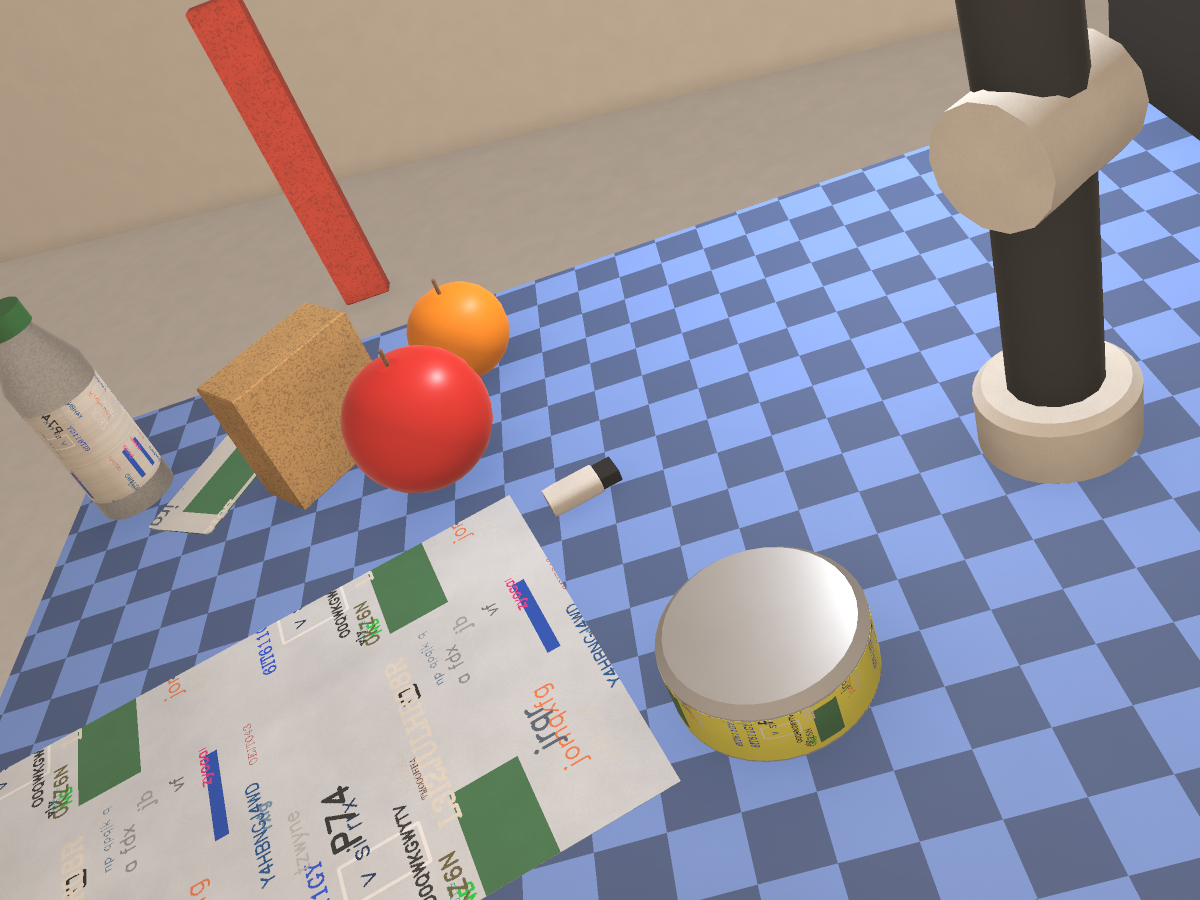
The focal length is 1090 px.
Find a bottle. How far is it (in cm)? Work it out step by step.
Position in the image: (78, 417)
Edges: (37, 434), (102, 380)
Size in the image = √((102 − 37)² + (434 − 380)²) = 85 px
Actual size ≈ 4.8 cm
Distance = focal length × actual size / size in the image = 1090 × 4.8 / 85 = 61.6 cm
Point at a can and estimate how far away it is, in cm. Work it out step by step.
Position in the image: (769, 653)
Edges: (670, 695), (870, 612)
Size in the image = √((870 − 670)² + (695 − 612)²) = 217 px
Actual size ≈ 8.1 cm
Distance = focal length × actual size / size in the image = 1090 × 8.1 / 217 = 40.7 cm
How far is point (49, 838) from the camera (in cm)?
50.6
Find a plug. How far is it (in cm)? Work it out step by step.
Position in the image: (581, 486)
Edges: (548, 504), (616, 467)
Size in the image = √((616 − 548)² + (504 − 467)²) = 77 px
Actual size ≈ 4.0 cm
Distance = focal length × actual size / size in the image = 1090 × 4.0 / 77 = 56.6 cm
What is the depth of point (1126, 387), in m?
0.45
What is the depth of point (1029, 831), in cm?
36.6
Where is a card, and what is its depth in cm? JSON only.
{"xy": [207, 493], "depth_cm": 68.2}
